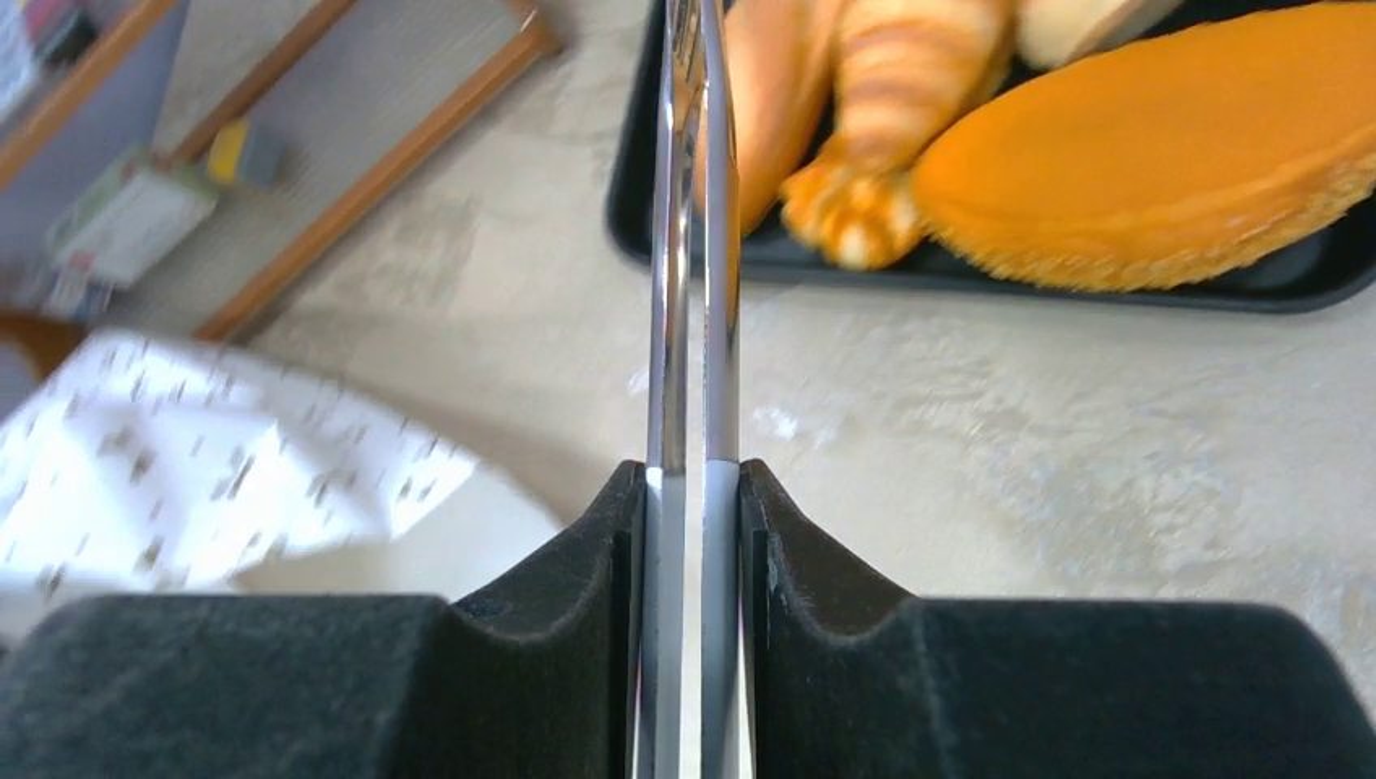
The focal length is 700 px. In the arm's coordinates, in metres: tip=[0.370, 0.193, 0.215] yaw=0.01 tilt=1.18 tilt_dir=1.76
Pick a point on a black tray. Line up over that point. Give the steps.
Black tray: at (1316, 271)
Going straight down, the gripper lands at: (874, 529)
Offset right in the image ~ 0.182 m
Offset up in the image ~ 0.093 m
Image right, in the arm's axes = (cos(yaw), sin(yaw)) = (cos(0.01), sin(0.01)) = (1.000, 0.010)
Image up, in the arm's axes = (-sin(yaw), cos(yaw)) = (-0.010, 1.000)
Move = offset right * image right + offset up * image up = 0.182 * (1.000, 0.010) + 0.093 * (-0.010, 1.000) = (0.181, 0.095) m
Goal = tip + move = (0.370, 0.193) + (0.181, 0.095) = (0.551, 0.288) m
Length of the move = sqrt(0.181**2 + 0.095**2) = 0.204 m
Lined up before moving (within 0.02 m)? 0.204 >= 0.02, so no
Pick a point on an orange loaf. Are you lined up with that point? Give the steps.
Orange loaf: at (1167, 158)
Going straight down, the gripper lands at: (874, 529)
Offset right in the image ~ 0.126 m
Offset up in the image ~ 0.122 m
Image right, in the arm's axes = (cos(yaw), sin(yaw)) = (cos(0.01), sin(0.01)) = (1.000, 0.010)
Image up, in the arm's axes = (-sin(yaw), cos(yaw)) = (-0.010, 1.000)
Move = offset right * image right + offset up * image up = 0.126 * (1.000, 0.010) + 0.122 * (-0.010, 1.000) = (0.125, 0.123) m
Goal = tip + move = (0.370, 0.193) + (0.125, 0.123) = (0.495, 0.316) m
Length of the move = sqrt(0.125**2 + 0.123**2) = 0.175 m
Lined up (within 0.02 m)? 0.175 >= 0.02, so no
